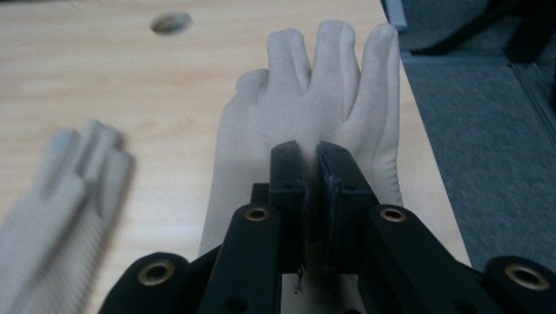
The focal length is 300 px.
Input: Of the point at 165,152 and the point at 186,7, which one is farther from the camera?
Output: The point at 186,7
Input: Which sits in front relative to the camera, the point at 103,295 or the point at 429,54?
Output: The point at 103,295
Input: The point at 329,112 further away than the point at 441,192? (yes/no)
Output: No
